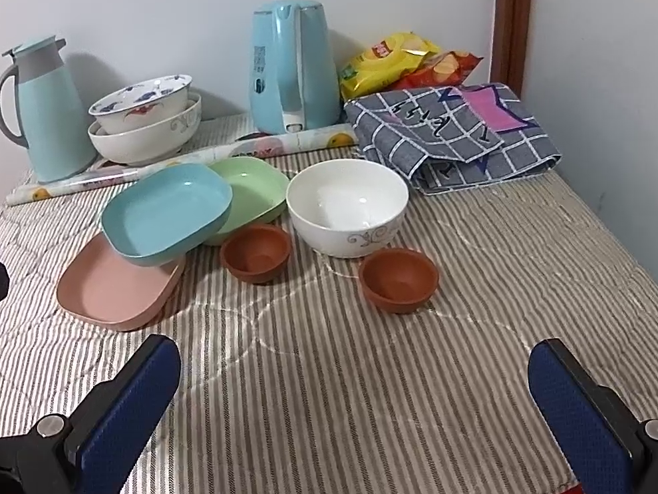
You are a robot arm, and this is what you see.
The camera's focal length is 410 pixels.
(1) To move the teal jug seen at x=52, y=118 closer to the middle of the picture, which way would it have to go, right or left?
Solution: right
(2) Suppose the frame gets spun around a half turn. Would the blue kettle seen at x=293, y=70 then be to the left or right of the teal jug?
Solution: left
